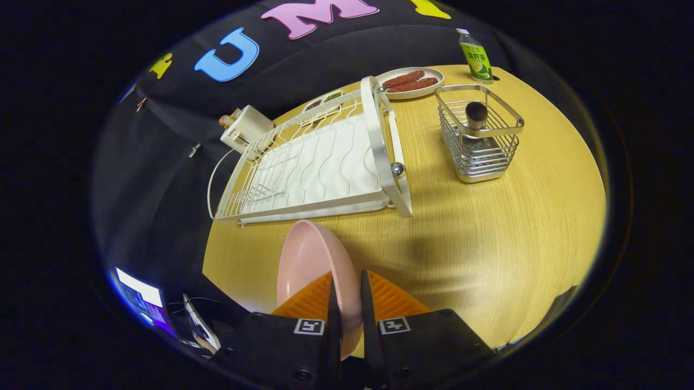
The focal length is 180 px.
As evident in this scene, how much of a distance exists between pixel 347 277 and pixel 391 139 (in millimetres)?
258

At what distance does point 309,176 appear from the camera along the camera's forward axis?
34.1 centimetres

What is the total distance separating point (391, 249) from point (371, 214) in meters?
0.06

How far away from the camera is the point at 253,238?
355 mm

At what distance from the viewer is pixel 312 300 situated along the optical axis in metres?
0.09

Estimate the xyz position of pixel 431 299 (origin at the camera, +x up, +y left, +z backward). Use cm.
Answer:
(-12.4, -8.9, -15.4)

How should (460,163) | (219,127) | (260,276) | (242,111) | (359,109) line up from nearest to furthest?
(460,163) < (260,276) < (359,109) < (242,111) < (219,127)

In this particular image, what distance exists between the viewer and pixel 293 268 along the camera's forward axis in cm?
23.9

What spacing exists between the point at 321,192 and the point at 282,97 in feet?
2.10

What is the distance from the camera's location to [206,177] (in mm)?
754

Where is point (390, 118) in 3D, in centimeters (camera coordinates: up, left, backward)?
(18.6, -7.5, -30.4)

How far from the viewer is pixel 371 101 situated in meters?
0.14

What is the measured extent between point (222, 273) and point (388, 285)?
50.5 cm

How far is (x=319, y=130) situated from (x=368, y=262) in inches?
14.62

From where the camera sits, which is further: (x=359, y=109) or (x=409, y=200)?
(x=359, y=109)

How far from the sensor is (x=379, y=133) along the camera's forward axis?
13.5 centimetres

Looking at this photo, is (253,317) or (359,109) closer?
(253,317)

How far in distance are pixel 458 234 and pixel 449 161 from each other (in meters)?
0.12

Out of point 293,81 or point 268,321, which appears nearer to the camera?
point 268,321

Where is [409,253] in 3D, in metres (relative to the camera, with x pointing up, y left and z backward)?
(-0.070, -0.069, -0.195)

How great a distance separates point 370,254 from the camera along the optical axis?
21.8cm

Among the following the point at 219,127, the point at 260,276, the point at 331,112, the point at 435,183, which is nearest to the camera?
the point at 435,183

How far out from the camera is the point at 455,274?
156 millimetres
